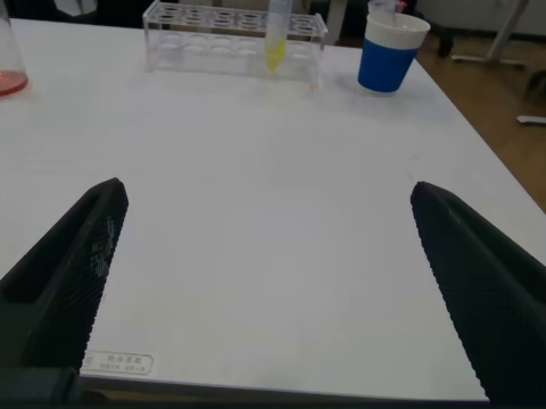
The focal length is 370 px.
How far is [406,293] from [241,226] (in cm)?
13.7

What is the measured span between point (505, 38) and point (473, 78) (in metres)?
0.452

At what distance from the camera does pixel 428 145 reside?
442 millimetres

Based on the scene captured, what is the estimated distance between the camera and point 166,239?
11.36 inches

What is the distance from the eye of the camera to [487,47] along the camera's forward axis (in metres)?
3.180

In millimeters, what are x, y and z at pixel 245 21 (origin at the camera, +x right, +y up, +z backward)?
(-39, 251, -504)

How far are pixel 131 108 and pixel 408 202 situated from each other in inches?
12.75

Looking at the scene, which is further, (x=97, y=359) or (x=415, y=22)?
(x=415, y=22)

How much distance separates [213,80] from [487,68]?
290.3cm

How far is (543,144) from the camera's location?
2021 millimetres

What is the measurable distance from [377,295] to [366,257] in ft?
0.120

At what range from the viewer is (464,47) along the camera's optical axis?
3.122 meters

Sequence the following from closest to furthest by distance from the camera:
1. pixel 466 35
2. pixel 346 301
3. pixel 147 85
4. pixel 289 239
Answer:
1. pixel 346 301
2. pixel 289 239
3. pixel 147 85
4. pixel 466 35

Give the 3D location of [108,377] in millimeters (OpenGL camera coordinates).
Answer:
(-96, -101, -205)

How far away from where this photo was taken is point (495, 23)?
10.939ft

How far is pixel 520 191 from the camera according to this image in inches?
15.71

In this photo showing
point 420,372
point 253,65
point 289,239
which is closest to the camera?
point 420,372

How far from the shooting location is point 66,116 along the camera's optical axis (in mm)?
398

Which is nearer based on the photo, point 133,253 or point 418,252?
point 133,253

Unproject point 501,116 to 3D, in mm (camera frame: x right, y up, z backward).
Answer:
(1297, 504, -2217)

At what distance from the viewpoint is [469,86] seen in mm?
2492

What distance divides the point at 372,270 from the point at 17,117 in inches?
15.69

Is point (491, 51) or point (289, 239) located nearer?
point (289, 239)
